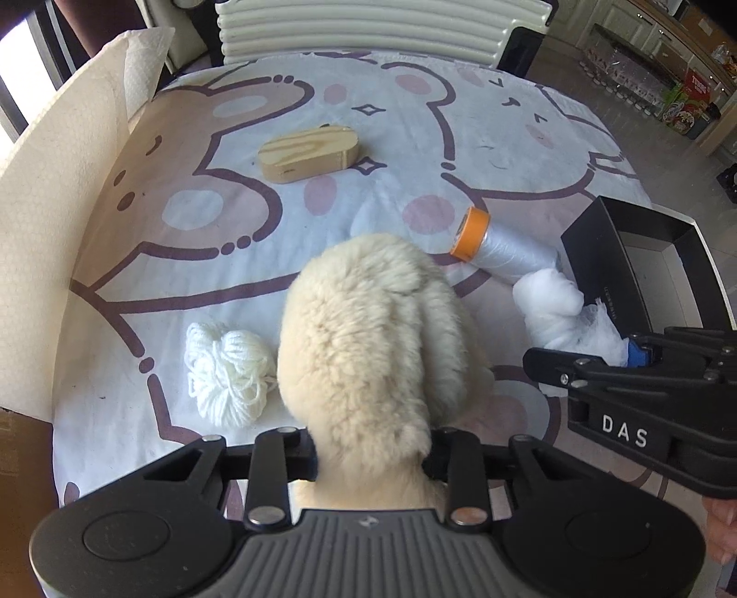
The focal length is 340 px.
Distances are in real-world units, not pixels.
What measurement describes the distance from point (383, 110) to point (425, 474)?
365mm

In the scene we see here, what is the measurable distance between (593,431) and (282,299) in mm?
214

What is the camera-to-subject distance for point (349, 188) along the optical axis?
27.8 cm

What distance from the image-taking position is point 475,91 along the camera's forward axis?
1.190 ft

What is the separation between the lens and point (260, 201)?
266 millimetres

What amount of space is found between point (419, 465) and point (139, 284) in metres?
0.254

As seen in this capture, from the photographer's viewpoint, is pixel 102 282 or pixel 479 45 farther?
pixel 479 45

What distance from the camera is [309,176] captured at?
10.91 inches

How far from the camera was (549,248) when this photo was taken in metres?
0.236

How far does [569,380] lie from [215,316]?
0.757ft

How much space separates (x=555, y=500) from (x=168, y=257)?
0.290 metres

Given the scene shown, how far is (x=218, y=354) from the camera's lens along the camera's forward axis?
0.179 m

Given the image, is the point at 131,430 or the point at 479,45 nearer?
the point at 131,430

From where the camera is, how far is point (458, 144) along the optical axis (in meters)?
0.317

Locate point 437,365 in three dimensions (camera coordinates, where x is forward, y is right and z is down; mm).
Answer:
(126, 26, 13)

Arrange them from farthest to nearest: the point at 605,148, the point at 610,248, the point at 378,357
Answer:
1. the point at 605,148
2. the point at 610,248
3. the point at 378,357

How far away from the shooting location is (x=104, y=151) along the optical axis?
10.81 inches

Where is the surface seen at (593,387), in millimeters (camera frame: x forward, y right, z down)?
(141, 111, 28)

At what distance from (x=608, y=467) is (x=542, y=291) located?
0.167 meters

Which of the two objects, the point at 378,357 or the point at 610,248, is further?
the point at 610,248

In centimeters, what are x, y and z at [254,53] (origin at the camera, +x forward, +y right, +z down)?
(34.0, -15.8, -38.5)

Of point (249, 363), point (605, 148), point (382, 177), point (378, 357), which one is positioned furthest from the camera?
point (605, 148)

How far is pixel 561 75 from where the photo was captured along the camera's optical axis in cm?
88.6
